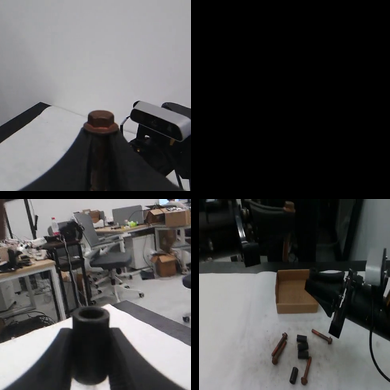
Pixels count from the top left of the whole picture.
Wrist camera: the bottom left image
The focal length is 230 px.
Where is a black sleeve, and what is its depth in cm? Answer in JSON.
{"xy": [89, 338], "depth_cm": 10.3}
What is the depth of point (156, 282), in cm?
322.9
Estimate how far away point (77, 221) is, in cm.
239.0
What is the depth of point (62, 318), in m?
2.04
